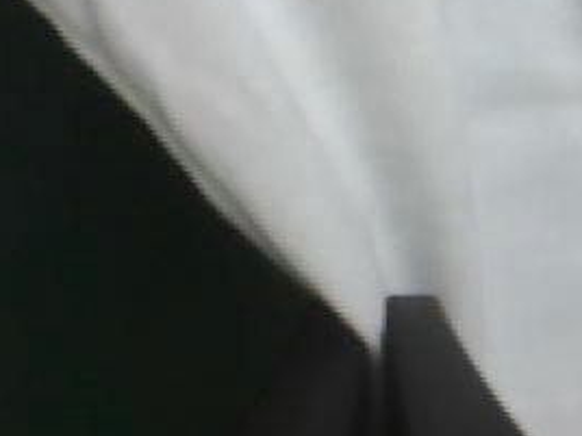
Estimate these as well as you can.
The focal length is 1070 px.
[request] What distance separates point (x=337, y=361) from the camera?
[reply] Estimated at 10.1 cm.
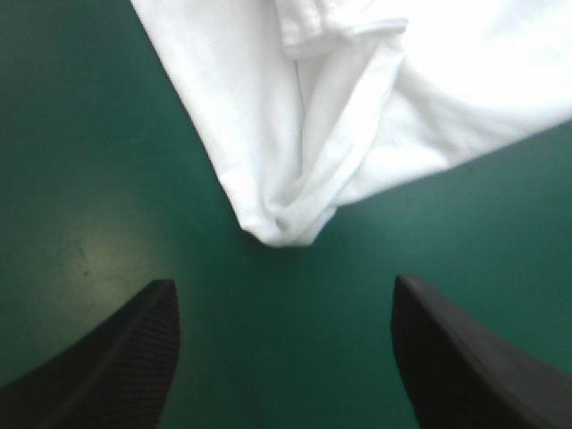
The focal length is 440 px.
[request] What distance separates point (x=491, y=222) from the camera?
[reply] Estimated at 19.4 cm.
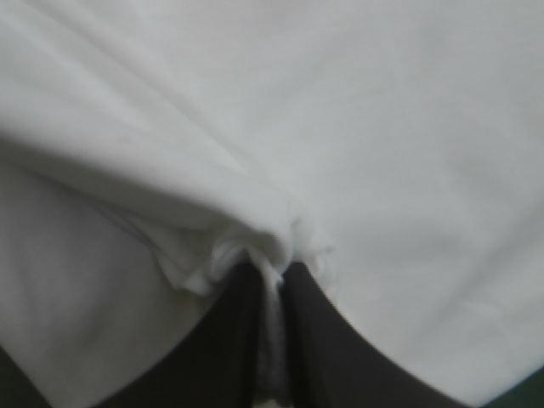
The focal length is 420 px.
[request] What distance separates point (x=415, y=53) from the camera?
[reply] Estimated at 15.1 cm.
